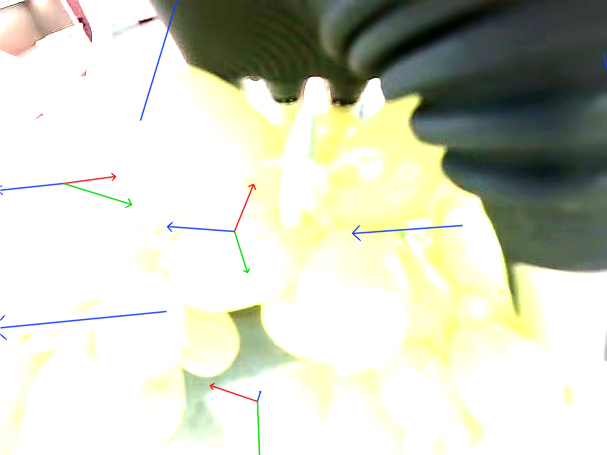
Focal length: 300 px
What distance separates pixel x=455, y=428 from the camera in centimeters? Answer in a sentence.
The z-distance from the camera to pixel x=455, y=428 is 7.5 cm.
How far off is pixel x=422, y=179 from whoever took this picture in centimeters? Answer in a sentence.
Measured from the camera, pixel x=422, y=179 is 7.1 cm away.
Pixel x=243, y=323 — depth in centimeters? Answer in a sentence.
The camera sees pixel x=243, y=323 at a depth of 14.3 cm.
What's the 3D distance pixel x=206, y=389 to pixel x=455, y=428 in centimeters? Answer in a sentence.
The 3D distance between pixel x=206, y=389 and pixel x=455, y=428 comes to 10.6 cm.
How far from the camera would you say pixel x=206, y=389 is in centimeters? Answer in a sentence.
Pixel x=206, y=389 has a depth from the camera of 13.7 cm.
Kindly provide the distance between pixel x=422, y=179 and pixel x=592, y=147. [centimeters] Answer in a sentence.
Going straight from pixel x=422, y=179 to pixel x=592, y=147 covers 3.4 cm.
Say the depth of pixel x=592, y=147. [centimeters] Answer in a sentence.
Pixel x=592, y=147 appears at a camera distance of 4.0 cm.
